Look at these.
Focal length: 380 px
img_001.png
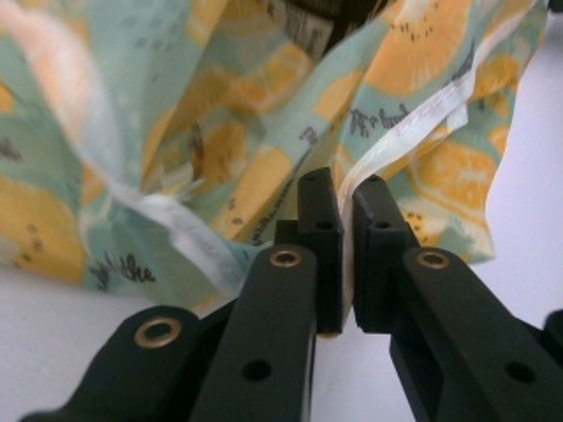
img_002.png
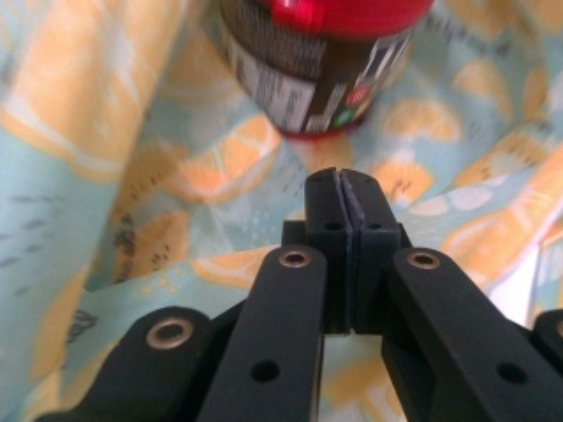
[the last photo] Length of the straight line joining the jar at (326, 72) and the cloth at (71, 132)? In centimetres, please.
7.2
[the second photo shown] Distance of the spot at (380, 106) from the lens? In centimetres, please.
15.9
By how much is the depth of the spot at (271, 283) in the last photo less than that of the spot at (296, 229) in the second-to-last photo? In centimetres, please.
2.4
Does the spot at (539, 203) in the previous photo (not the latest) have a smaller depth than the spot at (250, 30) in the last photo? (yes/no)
No.
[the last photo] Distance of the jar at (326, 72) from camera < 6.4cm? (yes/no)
No.
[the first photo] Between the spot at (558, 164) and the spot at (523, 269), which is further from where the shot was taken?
spot at (558, 164)
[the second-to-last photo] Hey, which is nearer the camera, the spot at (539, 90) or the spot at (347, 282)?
spot at (347, 282)
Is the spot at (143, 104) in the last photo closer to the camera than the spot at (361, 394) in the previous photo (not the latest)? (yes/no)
Yes.
